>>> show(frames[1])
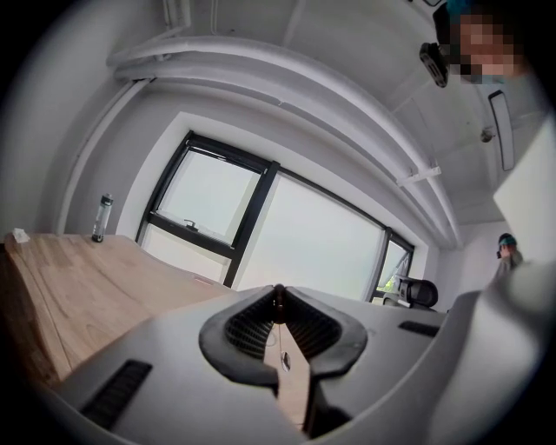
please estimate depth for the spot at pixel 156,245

93.5 cm

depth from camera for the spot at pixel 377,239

149.5 cm

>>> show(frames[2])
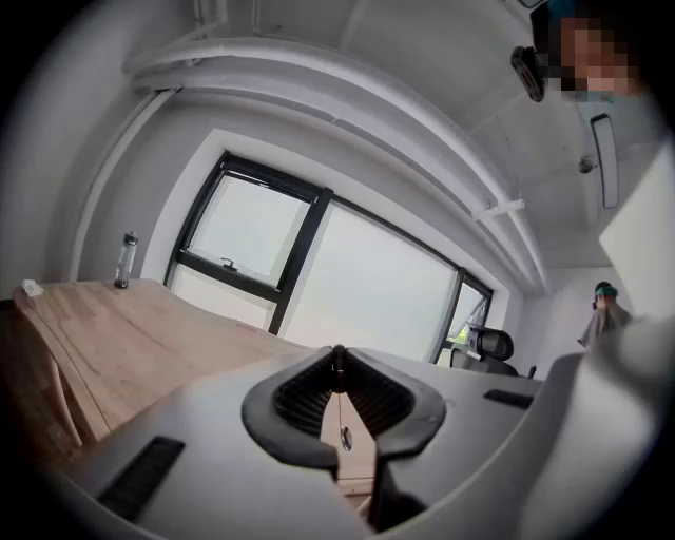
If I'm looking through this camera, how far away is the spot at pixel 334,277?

128.2 cm

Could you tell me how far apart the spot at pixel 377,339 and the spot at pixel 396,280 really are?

57.1 cm

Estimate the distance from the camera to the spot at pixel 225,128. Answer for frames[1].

89.1 cm

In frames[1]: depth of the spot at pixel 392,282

164.4 cm

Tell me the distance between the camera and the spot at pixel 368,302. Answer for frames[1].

129.5 cm

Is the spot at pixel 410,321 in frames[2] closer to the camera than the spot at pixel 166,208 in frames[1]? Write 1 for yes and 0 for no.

0

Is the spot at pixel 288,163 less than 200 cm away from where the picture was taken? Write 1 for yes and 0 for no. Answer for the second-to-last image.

1

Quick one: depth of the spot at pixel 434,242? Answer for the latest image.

133.9 cm

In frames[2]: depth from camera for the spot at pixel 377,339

136.5 cm

